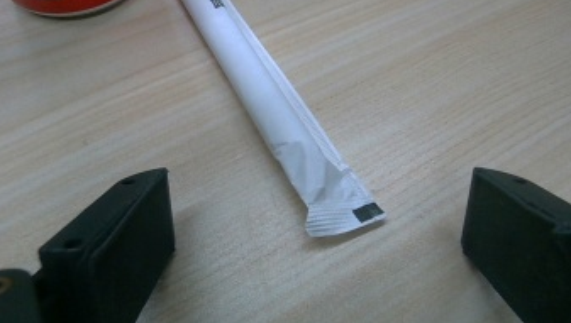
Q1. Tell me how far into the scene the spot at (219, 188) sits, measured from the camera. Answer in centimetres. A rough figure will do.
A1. About 11 cm from the camera.

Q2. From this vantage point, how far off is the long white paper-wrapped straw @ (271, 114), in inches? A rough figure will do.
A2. It's roughly 4 in from the lens.

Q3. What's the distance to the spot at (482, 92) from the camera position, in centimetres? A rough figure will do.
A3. The depth is 13 cm.

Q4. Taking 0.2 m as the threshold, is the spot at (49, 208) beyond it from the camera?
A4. no

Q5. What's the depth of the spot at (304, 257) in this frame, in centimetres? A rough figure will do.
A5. 10 cm from the camera.

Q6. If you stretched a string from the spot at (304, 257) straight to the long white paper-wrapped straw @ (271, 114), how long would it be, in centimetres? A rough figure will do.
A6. ~4 cm

